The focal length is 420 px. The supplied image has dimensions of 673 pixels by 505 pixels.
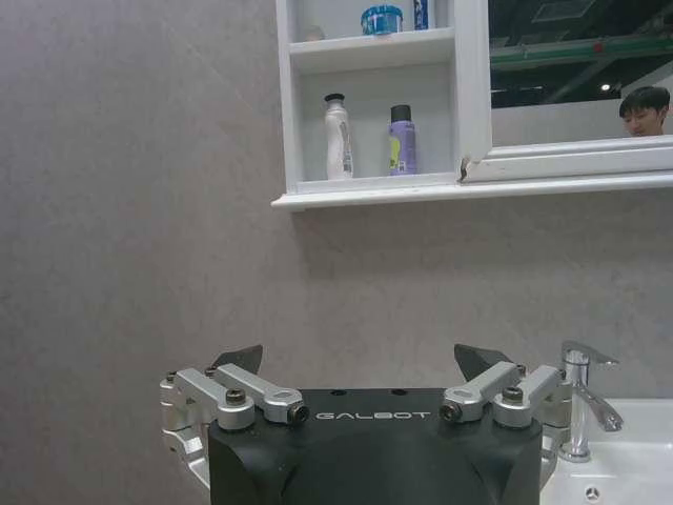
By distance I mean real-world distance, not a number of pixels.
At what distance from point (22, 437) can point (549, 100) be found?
103.7 cm

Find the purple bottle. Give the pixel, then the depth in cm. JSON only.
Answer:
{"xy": [402, 140], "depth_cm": 54.5}

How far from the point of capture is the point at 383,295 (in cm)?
61.4

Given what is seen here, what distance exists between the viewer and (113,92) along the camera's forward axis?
0.641 meters

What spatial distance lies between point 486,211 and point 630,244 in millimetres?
201

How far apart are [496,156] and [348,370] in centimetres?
36.6

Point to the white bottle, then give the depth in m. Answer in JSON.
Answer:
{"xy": [337, 138], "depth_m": 0.538}

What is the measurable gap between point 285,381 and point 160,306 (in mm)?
231

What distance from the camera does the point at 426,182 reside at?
52.9cm

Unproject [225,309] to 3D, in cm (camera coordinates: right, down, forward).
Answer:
(-17.3, 8.3, 64.7)

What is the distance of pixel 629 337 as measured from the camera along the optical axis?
1.880 ft

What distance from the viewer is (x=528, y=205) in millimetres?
578

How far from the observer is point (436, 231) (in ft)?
1.959

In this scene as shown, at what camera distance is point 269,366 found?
647 mm

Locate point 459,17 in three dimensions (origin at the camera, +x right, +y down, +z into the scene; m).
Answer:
(0.147, -0.287, 0.497)

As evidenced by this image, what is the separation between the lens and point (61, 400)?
2.293ft
